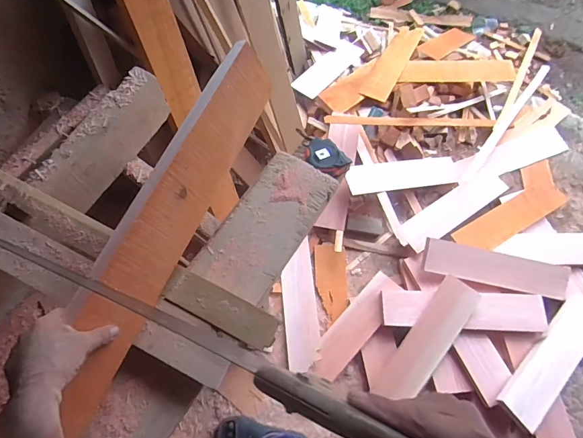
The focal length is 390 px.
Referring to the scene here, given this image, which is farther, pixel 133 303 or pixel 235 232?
pixel 235 232

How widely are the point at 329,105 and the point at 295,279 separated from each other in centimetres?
65.8

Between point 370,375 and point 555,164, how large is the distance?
1.061 metres

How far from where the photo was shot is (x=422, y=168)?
1.482 meters

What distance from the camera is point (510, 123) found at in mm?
1586

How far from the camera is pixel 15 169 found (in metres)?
0.790

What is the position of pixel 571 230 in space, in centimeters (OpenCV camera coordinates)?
(99.9, 3.7, 151.3)

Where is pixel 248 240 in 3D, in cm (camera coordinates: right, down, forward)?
(-8.0, 3.7, 69.7)

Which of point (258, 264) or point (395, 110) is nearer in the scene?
point (258, 264)

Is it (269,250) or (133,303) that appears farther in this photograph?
(269,250)

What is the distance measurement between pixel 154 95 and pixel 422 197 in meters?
1.027

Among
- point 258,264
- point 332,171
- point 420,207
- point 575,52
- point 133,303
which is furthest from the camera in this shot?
point 575,52

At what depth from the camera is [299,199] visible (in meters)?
0.724

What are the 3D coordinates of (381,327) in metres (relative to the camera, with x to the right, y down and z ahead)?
(0.281, 0.344, 1.289)

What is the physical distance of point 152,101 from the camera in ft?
2.698

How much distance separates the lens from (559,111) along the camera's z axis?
169.1 centimetres

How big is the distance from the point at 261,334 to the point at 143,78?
0.575 m

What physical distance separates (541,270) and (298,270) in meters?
0.782

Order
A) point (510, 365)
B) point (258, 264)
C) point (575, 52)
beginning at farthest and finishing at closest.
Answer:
1. point (575, 52)
2. point (510, 365)
3. point (258, 264)

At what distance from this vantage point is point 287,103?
3.826 ft

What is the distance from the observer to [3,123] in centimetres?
84.6

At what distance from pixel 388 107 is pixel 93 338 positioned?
4.294ft

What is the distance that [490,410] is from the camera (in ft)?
3.925
